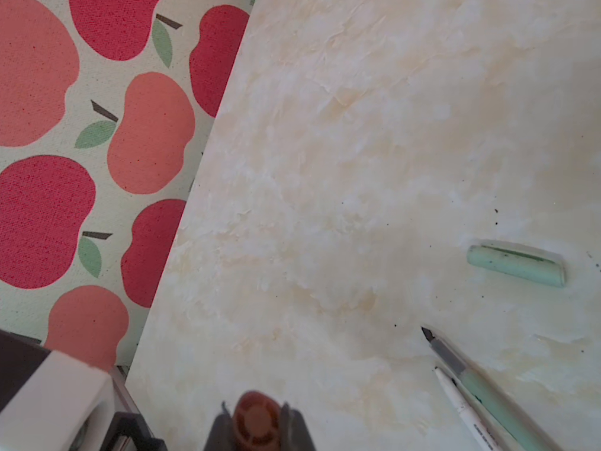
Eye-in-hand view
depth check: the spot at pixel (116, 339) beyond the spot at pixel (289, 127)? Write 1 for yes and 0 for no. 1
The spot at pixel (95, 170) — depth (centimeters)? ~57.4 cm.
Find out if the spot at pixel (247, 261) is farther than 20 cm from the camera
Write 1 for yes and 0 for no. 1
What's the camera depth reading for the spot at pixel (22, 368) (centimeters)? ~10.8 cm.
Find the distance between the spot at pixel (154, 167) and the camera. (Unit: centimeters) ~63.8 cm.
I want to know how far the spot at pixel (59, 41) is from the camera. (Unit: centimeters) ~50.9 cm.
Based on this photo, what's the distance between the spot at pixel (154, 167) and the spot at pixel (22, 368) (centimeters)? ~57.0 cm.
